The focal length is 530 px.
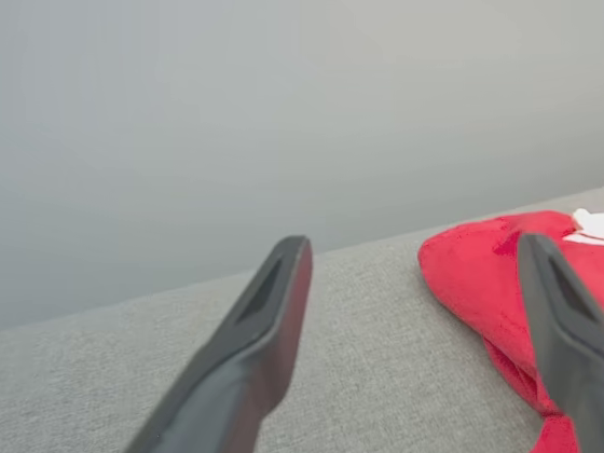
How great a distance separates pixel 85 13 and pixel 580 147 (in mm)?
594

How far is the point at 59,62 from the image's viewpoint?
0.523m

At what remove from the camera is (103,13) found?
1.654ft

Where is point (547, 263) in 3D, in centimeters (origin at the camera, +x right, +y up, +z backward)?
(4.4, -0.7, -9.0)

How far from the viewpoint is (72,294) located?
66.5 cm

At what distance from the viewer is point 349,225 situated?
67.0 cm

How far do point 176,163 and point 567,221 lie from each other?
0.407 m

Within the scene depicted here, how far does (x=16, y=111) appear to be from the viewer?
542mm

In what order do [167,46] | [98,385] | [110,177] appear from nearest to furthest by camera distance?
[98,385] < [167,46] < [110,177]

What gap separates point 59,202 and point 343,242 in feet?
1.048

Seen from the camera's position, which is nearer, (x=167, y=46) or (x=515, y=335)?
(x=515, y=335)

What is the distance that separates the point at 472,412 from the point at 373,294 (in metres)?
0.119

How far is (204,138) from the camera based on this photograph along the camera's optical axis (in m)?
0.582

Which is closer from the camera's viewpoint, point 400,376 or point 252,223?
point 400,376

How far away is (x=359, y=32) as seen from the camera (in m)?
0.542

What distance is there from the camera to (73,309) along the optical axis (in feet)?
2.206

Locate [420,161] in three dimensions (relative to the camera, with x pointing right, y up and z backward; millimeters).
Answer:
(145, 81, -634)

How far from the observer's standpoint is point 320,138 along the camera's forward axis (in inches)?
23.63

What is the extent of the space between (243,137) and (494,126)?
11.93 inches

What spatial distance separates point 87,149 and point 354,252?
0.309m

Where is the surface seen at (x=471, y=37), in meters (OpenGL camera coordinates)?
(0.187, 0.212, -0.558)

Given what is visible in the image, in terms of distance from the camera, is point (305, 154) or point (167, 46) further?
point (305, 154)

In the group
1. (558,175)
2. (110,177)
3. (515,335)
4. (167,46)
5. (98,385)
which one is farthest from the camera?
(558,175)
